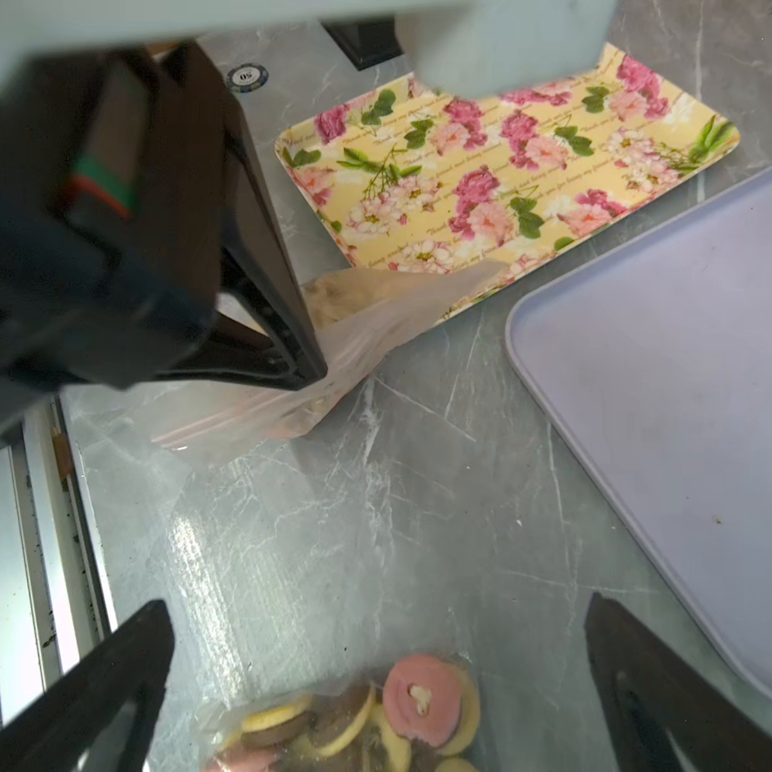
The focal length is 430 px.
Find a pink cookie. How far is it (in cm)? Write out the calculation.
Location: (421, 698)
Edges: (384, 685), (460, 711)
Span in the image = √((460 − 384)² + (711 − 685)²) = 80 px
True span ≈ 3.1 cm
Distance = focal length × true span ÷ span in the image = 430 × 3.1 ÷ 80 = 16.7 cm
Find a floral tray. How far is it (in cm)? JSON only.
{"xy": [434, 181], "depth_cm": 32.8}
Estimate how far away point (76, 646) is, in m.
0.215
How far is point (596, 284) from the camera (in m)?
0.280
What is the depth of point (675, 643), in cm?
19.7
